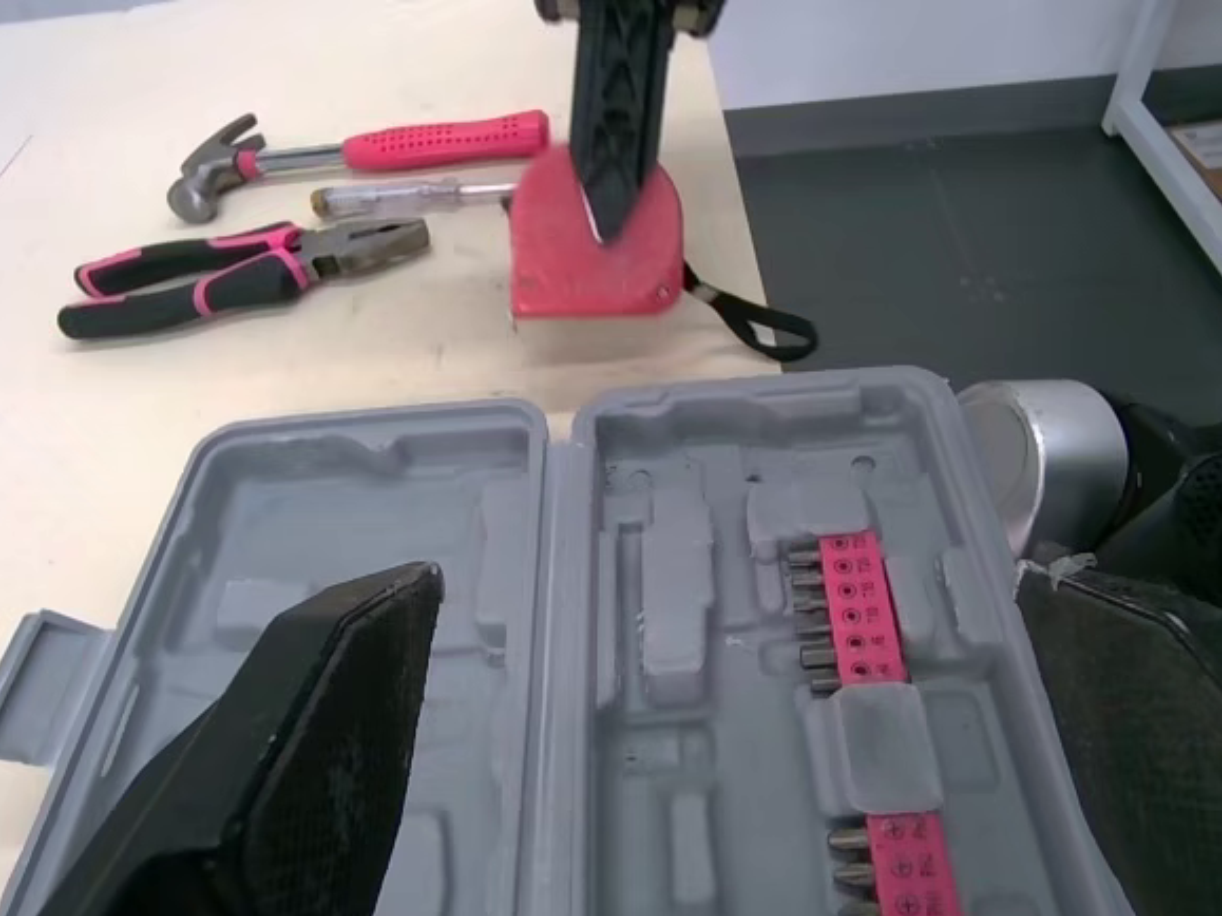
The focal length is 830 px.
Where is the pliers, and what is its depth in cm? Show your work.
Position in the image: (269, 264)
Edges: (65, 307), (427, 230)
Apparent size = √((427 − 65)² + (307 − 230)²) = 370 px
Physical size ≈ 15.0 cm
Depth = focal length × physical size ÷ apparent size = 830 × 15.0 ÷ 370 = 33.6 cm
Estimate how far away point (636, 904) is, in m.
0.188
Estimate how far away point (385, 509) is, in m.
0.268
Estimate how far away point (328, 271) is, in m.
0.350
